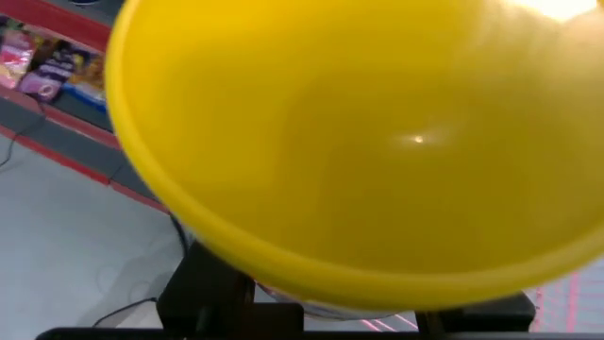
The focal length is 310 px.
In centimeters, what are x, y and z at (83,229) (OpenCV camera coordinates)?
(-78.4, 20.4, 111.3)

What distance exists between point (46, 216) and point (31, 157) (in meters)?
0.27

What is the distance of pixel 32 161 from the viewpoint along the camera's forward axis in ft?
3.95

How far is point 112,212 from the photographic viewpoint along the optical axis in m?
1.14

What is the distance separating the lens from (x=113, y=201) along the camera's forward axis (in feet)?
3.79

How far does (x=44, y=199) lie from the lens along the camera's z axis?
1.15m

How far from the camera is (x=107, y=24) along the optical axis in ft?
1.21

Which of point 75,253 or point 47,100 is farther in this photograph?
point 75,253

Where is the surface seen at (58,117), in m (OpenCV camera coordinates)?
(-0.651, -0.146, 0.829)

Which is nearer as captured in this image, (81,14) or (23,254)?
(81,14)

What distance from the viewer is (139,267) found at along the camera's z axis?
1075mm

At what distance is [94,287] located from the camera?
41.02 inches

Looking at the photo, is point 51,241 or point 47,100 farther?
point 51,241

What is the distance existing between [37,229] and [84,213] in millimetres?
169

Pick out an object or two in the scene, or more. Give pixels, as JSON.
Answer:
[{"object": "yellow lid", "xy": [378, 142]}]

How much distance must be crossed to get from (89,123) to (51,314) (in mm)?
698

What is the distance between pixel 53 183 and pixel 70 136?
19.2cm

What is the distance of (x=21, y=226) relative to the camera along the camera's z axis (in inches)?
44.27
